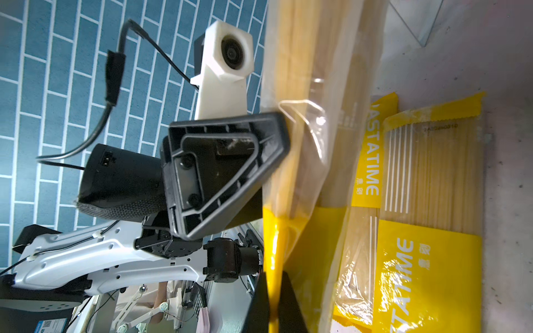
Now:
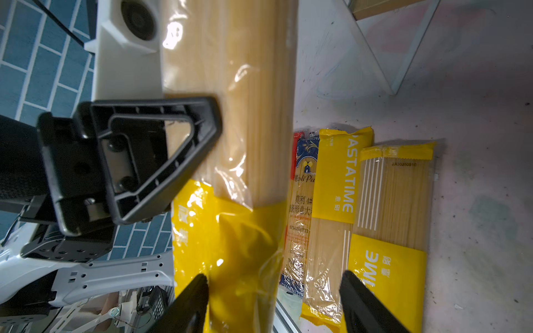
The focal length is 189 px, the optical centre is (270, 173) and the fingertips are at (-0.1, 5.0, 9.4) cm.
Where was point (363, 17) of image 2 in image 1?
out of view
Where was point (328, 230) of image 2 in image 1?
[351, 217]
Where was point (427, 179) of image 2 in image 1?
[475, 142]
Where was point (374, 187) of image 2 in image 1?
[403, 161]
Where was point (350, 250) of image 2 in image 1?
[378, 239]
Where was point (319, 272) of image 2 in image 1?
[344, 266]
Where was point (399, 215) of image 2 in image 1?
[437, 192]
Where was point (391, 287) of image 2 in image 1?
[434, 282]
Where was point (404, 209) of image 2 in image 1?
[444, 183]
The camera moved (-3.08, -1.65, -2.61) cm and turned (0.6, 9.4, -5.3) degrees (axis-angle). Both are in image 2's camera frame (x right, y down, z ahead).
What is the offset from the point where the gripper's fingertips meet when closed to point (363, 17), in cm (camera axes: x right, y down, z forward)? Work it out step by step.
In image 1: out of view, so can't triangulate
Depth by eye ≈ 20.0 cm
Right of the camera ≈ 9.8 cm
Down from the camera ≈ -15.6 cm
From the fingertips = (right, down, depth) - fingertips = (9.8, -15.6, 20.0) - (-0.1, 5.0, 9.4) = (9.9, -20.6, 10.6) cm
If I closed now, would that point be between the fingertips? no
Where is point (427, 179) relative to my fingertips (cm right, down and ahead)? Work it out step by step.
In image 1: (475, 142)
Lens distortion: small, but non-square pixels can throw off triangulation
Depth by eye ≈ 23.5 cm
Right of the camera = (x - centre x) × depth / focal length = (427 - 270) × 23.5 / 189 = 19.5 cm
Down from the camera = (y - centre y) × depth / focal length = (179 - 173) × 23.5 / 189 = 0.7 cm
From the fingertips = (right, down, depth) - fingertips = (19.5, 0.7, 23.5) - (-0.1, 5.0, 9.4) = (19.6, -4.3, 14.1) cm
If I closed now, would that point be between the fingertips? no
